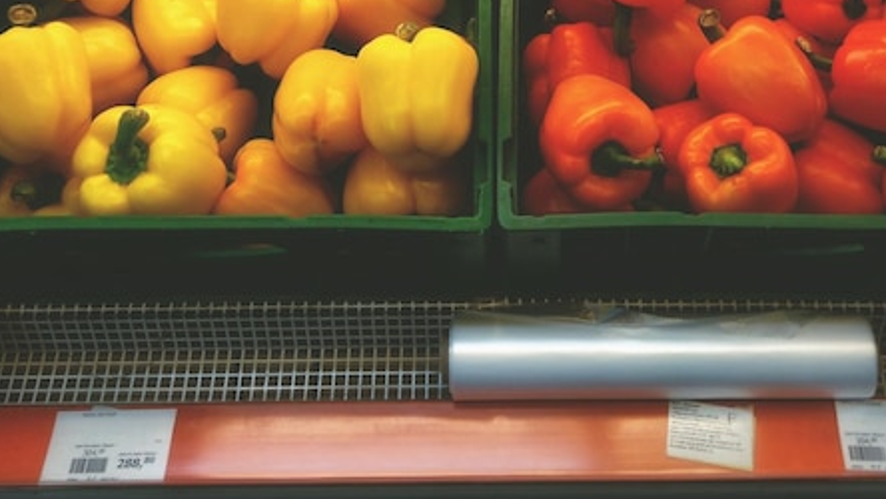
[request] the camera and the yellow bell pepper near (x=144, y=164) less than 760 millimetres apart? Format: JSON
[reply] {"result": false}
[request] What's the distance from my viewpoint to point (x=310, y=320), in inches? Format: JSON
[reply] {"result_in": 44.2}
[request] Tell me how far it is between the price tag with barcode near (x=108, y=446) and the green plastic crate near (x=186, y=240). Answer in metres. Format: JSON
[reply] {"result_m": 0.138}
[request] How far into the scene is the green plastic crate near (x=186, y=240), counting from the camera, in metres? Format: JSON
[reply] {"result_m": 1.088}
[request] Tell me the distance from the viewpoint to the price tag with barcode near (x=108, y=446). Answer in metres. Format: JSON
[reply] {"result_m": 1.070}
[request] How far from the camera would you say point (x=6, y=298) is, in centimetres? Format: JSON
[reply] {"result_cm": 113.9}
